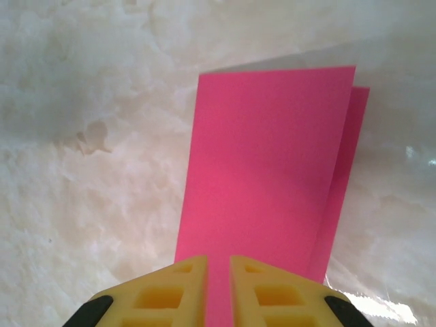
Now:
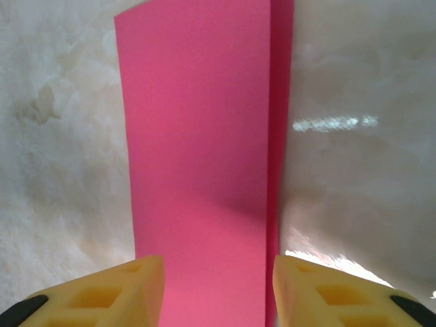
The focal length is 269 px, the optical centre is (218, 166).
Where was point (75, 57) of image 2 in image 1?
[138, 103]
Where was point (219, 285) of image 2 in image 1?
hidden
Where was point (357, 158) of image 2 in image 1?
[401, 218]
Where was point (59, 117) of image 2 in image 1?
[110, 151]
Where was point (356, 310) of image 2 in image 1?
on the gripper
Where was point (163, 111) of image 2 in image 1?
[230, 162]
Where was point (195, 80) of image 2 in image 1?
[266, 143]
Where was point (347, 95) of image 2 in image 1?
[396, 172]
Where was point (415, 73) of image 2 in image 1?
out of view
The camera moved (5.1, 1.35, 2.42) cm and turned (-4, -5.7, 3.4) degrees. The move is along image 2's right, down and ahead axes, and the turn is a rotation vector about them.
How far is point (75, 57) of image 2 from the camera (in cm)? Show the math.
In image 1: (138, 103)
Lens distortion: small
Corrected for the turn = (138, 103) rotated by (4, 5.7, -3.4) degrees = (161, 89)
Parallax in x = 161 − 75 = 86 px
Pixels from centre = 161 − 218 = -57 px
Depth = (focal length × move right − pixels from centre × move ahead) / parallax = (269 × 5.1 − (-57) × 2.42) / 86 = (1371.9 − (-137.94)) / 86 = 1509.84 / 86 = 17.6 cm
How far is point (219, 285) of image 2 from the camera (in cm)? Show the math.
In image 1: hidden, so can't triangulate
Estimated depth ≈ 13.6 cm
